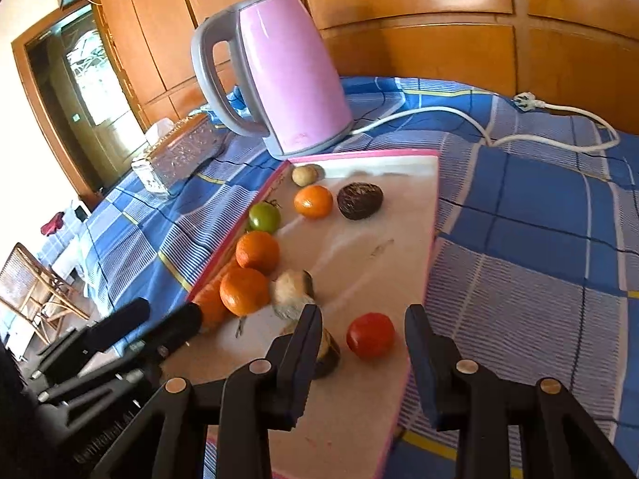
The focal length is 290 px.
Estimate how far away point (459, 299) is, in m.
0.197
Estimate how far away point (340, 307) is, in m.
0.210
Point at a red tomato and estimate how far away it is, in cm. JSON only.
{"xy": [369, 336], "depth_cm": 16.6}
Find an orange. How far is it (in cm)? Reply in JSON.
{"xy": [258, 251], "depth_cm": 22.8}
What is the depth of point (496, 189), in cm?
26.8
